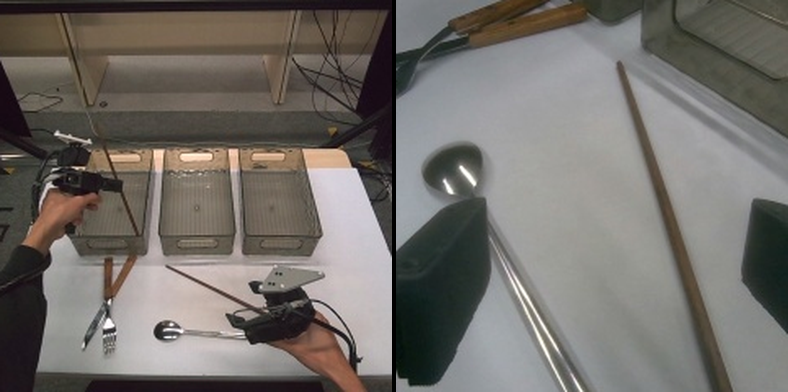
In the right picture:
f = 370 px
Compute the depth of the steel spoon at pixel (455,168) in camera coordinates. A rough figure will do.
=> 22 cm
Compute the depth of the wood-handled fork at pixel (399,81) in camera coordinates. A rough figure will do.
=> 27 cm
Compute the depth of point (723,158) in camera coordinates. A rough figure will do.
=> 21 cm
